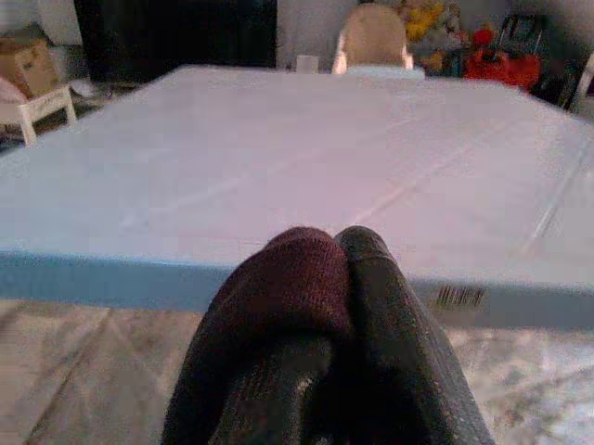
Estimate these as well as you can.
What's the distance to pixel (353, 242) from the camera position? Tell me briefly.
About 0.081 m.

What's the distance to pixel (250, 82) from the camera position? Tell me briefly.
About 0.778 m.

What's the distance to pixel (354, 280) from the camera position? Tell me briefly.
About 0.071 m.

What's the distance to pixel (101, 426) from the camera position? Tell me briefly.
About 0.865 m.

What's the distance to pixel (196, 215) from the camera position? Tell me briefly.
About 0.285 m.

